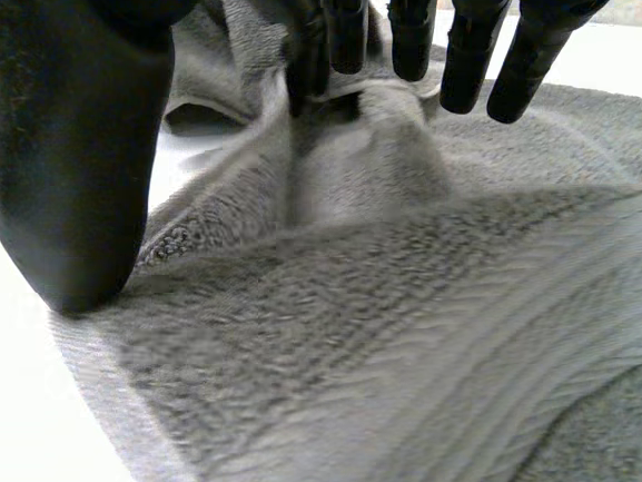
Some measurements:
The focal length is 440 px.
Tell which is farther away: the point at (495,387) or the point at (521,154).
the point at (521,154)
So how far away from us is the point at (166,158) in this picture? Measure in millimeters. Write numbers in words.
two hundred eighty-three millimetres
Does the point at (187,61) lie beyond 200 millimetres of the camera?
yes
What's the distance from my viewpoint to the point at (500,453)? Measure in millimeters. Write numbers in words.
one hundred two millimetres
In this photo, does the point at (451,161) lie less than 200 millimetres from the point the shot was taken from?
no
